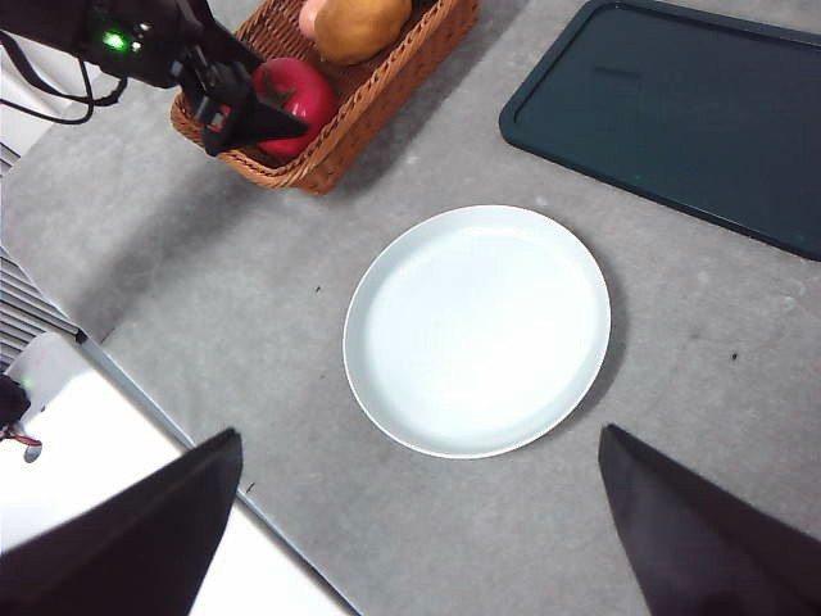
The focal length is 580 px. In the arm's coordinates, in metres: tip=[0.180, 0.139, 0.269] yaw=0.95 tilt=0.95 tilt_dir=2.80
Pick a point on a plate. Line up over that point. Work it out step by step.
Plate: at (477, 324)
Going straight down, the gripper lands at: (579, 571)
Gap right in the image ≈ -0.048 m
Gap up in the image ≈ 0.158 m
Image right, in the arm's axes = (cos(yaw), sin(yaw)) = (cos(0.95), sin(0.95)) = (0.582, 0.813)
Image up, in the arm's axes = (-sin(yaw), cos(yaw)) = (-0.813, 0.582)
Move = gap right × image right + gap up × image up = -0.048 × (0.582, 0.813) + 0.158 × (-0.813, 0.582) = (-0.156, 0.053) m
Target = tip + move = (0.180, 0.139) + (-0.156, 0.053) = (0.024, 0.192) m
Length of the move = √((-0.156)² + 0.053²) = 0.165 m
Lined up before the move (within 0.02 m)? 0.165 ≥ 0.02, so no
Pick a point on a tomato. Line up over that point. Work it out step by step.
Tomato: at (289, 82)
Going straight down, the gripper lands at: (579, 571)
Gap right in the image ≈ -0.175 m
Gap up in the image ≈ 0.365 m
Image right, in the arm's axes = (cos(yaw), sin(yaw)) = (cos(0.95), sin(0.95)) = (0.582, 0.813)
Image up, in the arm's axes = (-sin(yaw), cos(yaw)) = (-0.813, 0.582)
Move = gap right × image right + gap up × image up = -0.175 × (0.582, 0.813) + 0.365 × (-0.813, 0.582) = (-0.399, 0.070) m
Target = tip + move = (0.180, 0.139) + (-0.399, 0.070) = (-0.219, 0.209) m
Length of the move = √((-0.399)² + 0.070²) = 0.405 m
Lined up before the move (within 0.02 m)? 0.405 ≥ 0.02, so no
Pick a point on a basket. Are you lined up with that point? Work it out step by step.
Basket: at (372, 89)
Going straight down, the gripper lands at: (579, 571)
Gap right in the image ≈ -0.104 m
Gap up in the image ≈ 0.341 m
Image right, in the arm's axes = (cos(yaw), sin(yaw)) = (cos(0.95), sin(0.95)) = (0.582, 0.813)
Image up, in the arm's axes = (-sin(yaw), cos(yaw)) = (-0.813, 0.582)
Move = gap right × image right + gap up × image up = -0.104 × (0.582, 0.813) + 0.341 × (-0.813, 0.582) = (-0.338, 0.114) m
Target = tip + move = (0.180, 0.139) + (-0.338, 0.114) = (-0.158, 0.253) m
Length of the move = √((-0.338)² + 0.114²) = 0.357 m
Lined up (within 0.02 m)? 0.357 ≥ 0.02, so no
